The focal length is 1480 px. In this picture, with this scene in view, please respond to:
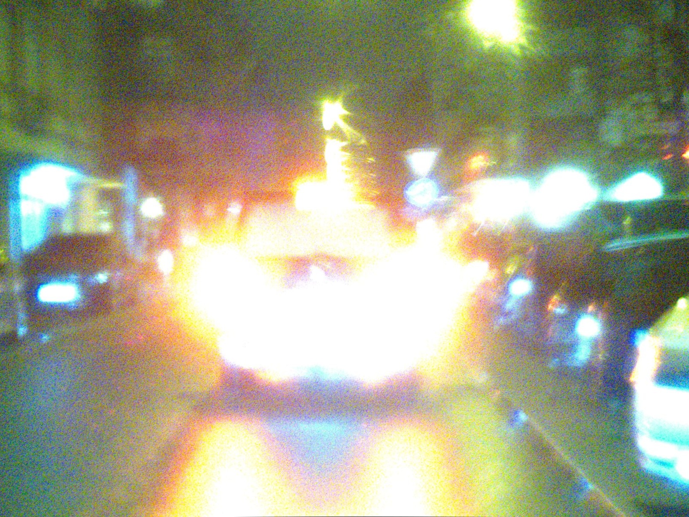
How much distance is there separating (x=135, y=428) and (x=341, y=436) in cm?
159

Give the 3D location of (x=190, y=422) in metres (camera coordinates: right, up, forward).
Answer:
(-1.25, -1.33, 12.00)

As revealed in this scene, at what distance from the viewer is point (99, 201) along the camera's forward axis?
160 ft

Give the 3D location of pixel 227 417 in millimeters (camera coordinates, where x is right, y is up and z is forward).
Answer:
(-990, -1335, 12495)

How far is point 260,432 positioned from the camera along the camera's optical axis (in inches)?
447

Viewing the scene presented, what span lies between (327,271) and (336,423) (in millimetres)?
1325

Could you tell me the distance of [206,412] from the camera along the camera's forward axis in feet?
42.2

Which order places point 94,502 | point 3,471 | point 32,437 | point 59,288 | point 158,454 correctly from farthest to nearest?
point 59,288 > point 32,437 > point 158,454 > point 3,471 > point 94,502

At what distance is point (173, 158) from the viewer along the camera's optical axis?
235 feet

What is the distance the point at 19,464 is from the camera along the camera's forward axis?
9.69 m

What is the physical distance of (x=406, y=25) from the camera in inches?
1460

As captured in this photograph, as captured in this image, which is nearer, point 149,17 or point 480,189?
point 480,189

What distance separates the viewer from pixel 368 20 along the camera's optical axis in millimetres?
37273

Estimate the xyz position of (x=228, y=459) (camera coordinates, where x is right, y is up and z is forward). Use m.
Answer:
(-0.79, -1.35, 10.02)

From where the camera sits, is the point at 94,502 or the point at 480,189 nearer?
the point at 94,502

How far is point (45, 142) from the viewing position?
39652 millimetres

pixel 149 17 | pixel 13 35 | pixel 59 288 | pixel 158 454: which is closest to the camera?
pixel 158 454

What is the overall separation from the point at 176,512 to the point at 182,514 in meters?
0.28

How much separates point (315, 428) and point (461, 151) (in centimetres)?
2523

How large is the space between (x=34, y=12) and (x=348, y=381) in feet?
88.4

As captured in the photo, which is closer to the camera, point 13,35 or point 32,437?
point 32,437

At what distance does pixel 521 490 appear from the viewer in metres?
9.26

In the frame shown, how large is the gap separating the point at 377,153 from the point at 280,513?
97.7 feet
